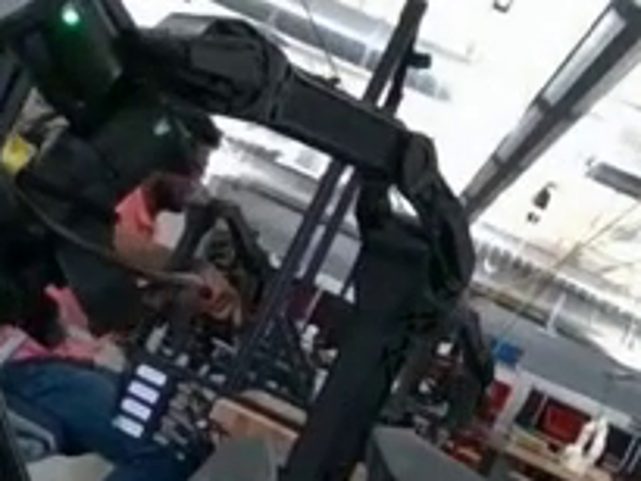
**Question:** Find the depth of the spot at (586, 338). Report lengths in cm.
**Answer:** 545.9cm

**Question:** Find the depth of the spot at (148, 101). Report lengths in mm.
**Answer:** 571mm

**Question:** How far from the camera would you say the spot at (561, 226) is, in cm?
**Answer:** 547.0cm

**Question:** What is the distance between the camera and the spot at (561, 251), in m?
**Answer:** 5.452m

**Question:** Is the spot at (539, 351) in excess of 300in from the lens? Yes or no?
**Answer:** no

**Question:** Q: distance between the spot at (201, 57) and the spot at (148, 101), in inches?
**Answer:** 1.5in

